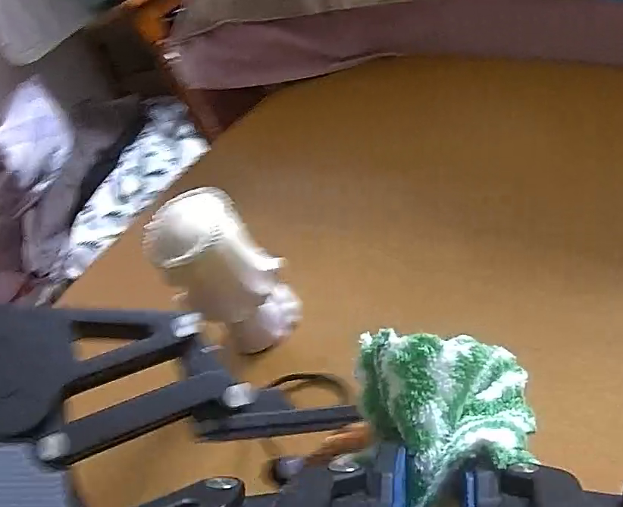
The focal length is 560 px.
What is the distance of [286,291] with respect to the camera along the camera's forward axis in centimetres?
29.9

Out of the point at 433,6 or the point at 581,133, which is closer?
the point at 581,133

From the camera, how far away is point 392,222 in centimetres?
32.6

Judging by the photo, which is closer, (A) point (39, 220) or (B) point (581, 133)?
(B) point (581, 133)

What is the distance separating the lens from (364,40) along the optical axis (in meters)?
0.497

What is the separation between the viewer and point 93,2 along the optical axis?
3.568ft

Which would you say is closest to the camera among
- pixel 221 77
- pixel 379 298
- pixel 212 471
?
pixel 212 471

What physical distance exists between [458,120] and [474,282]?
0.527 feet

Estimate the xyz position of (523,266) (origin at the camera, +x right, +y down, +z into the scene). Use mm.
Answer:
(103, 5, 262)

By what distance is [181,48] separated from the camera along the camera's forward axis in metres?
0.585

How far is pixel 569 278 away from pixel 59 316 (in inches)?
8.50

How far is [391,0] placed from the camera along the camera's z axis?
1.427ft

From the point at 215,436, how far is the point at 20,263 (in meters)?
0.973

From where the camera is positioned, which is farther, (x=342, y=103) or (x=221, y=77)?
(x=221, y=77)

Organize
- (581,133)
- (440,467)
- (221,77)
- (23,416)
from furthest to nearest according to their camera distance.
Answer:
(221,77), (581,133), (23,416), (440,467)

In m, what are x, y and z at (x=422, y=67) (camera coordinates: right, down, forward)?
(0.090, -0.162, 0.465)

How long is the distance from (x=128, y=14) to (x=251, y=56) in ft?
1.884

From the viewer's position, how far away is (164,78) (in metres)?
1.131

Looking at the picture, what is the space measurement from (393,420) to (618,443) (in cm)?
11.2

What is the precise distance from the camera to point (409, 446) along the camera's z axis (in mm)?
119

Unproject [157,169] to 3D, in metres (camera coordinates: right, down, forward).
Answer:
(-0.298, -0.161, 1.043)

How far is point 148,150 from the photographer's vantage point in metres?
1.062

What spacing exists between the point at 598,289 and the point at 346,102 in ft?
0.970
